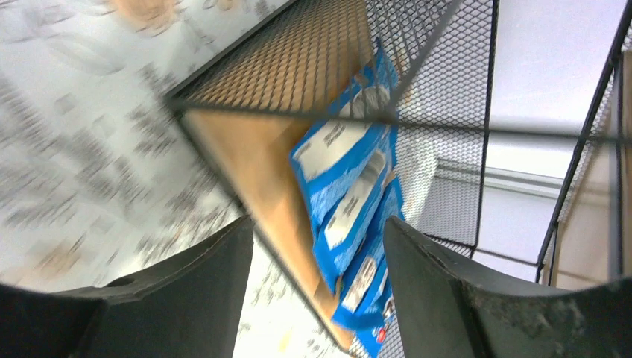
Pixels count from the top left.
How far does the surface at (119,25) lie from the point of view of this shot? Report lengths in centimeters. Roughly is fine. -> 11
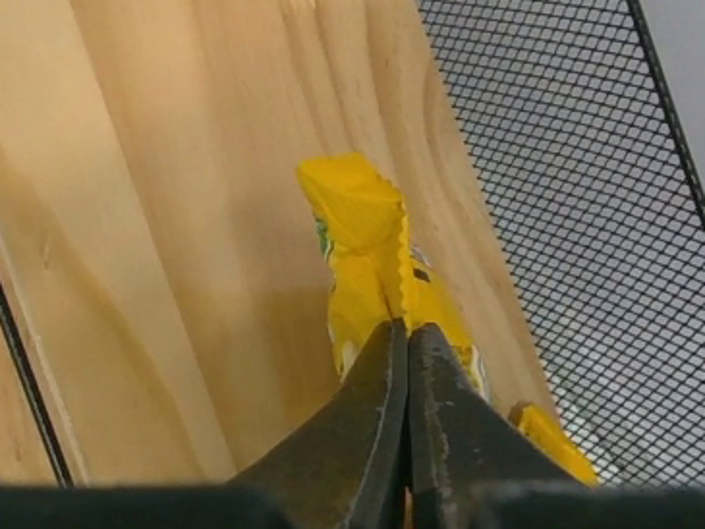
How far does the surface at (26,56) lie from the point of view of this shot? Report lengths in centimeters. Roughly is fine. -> 22
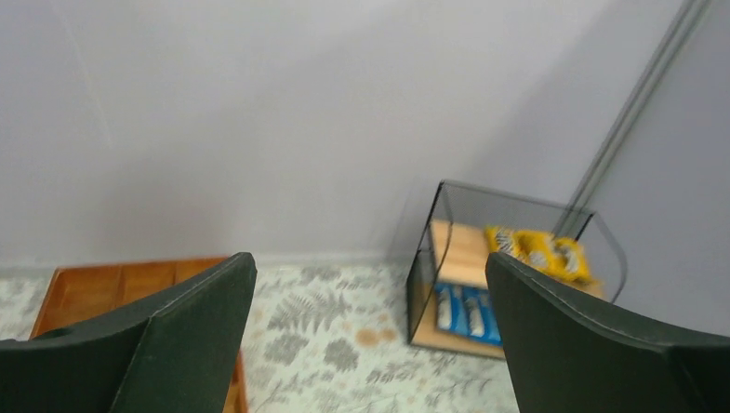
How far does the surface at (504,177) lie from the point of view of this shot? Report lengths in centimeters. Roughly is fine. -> 85
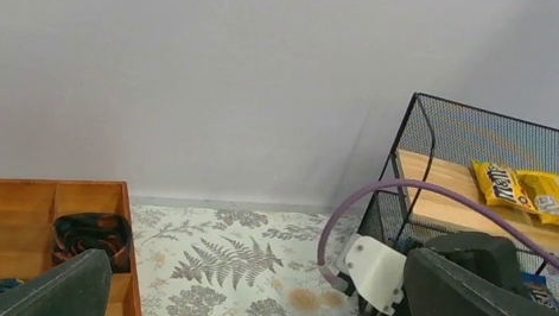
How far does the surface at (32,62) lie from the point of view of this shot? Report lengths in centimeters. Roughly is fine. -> 61
